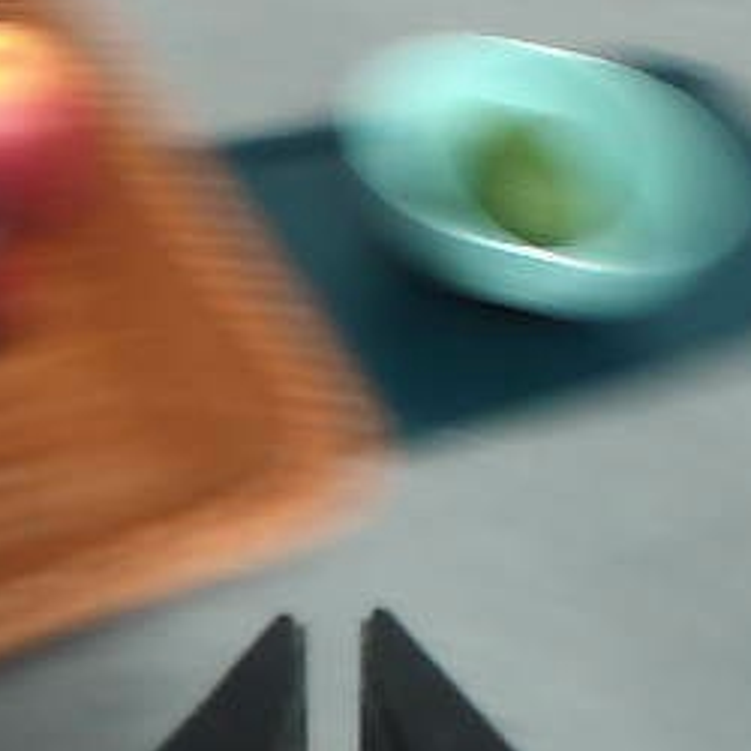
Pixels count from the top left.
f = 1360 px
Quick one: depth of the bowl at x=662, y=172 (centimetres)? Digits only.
52.6

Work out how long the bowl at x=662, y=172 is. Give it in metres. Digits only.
0.178

